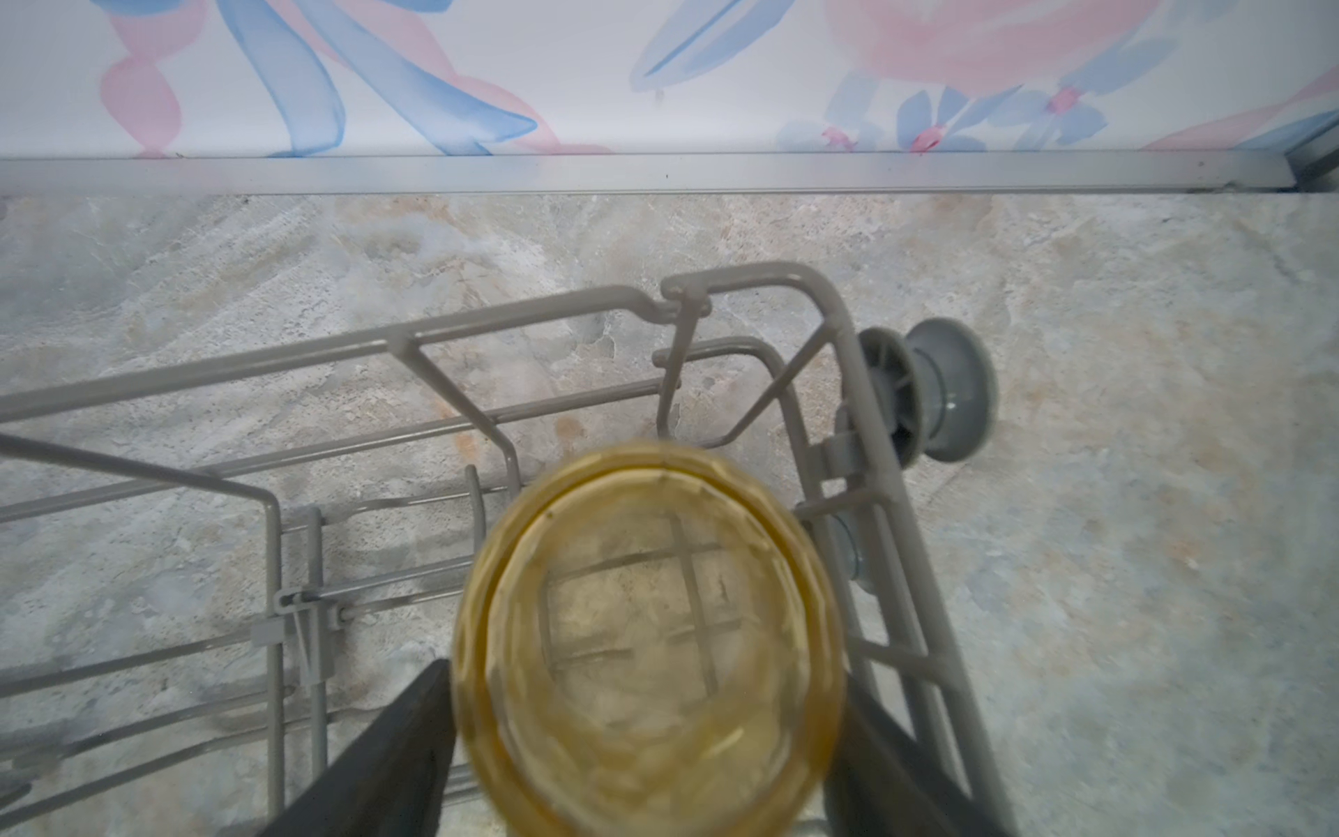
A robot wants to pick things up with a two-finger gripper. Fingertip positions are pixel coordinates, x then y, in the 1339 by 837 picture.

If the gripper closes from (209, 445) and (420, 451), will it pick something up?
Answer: No

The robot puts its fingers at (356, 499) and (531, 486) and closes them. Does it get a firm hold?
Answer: No

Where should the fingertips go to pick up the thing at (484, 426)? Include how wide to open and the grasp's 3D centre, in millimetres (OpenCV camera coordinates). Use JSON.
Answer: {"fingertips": [[444, 464], [480, 307]], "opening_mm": 50, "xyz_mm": [-54, -11, 150]}

